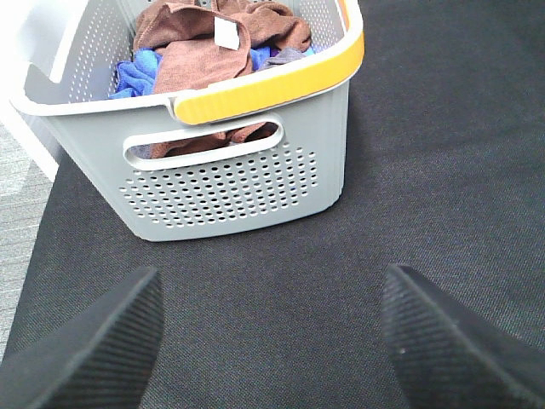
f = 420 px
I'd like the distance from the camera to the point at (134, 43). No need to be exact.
About 22 inches
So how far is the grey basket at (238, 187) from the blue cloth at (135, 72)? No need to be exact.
About 9 inches
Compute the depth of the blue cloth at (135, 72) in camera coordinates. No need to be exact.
About 19 inches
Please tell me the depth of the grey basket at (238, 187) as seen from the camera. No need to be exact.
About 15 inches
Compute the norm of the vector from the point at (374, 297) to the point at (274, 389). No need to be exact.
About 5 inches
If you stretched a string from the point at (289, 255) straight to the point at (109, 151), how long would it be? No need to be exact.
About 8 inches
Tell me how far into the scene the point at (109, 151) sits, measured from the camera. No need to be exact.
About 13 inches
